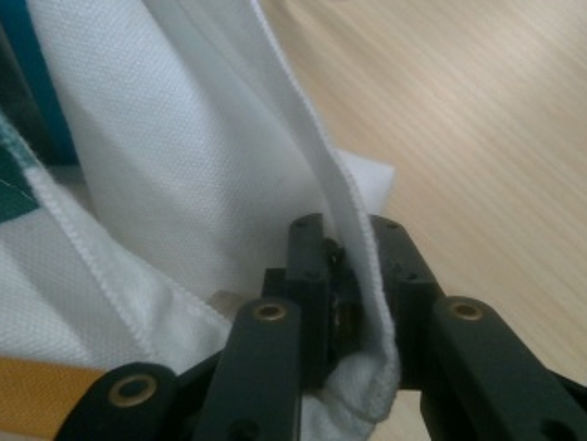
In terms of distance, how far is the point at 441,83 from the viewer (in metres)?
0.237

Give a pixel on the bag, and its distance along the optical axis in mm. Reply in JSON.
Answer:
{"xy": [195, 184], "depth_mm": 127}

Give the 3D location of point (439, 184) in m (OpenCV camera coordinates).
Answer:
(0.075, -0.019, 0.204)

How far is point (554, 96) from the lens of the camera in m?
0.257

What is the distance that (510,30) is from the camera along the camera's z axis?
0.906 ft

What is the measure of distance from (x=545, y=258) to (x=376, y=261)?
0.162 metres

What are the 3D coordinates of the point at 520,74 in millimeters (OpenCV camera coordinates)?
(150, -96, 257)

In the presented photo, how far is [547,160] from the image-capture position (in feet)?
0.753

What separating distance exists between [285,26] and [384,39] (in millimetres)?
62

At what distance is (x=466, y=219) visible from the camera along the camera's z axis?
198 mm

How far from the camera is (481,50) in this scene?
259mm

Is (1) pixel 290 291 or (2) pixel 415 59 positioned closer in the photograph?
(1) pixel 290 291

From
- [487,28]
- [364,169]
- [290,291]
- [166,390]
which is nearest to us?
[166,390]

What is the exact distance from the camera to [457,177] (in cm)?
20.8

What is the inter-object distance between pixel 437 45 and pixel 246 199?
192 mm

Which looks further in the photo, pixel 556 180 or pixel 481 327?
pixel 556 180

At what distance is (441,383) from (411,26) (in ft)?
0.805

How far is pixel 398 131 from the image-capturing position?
213 mm
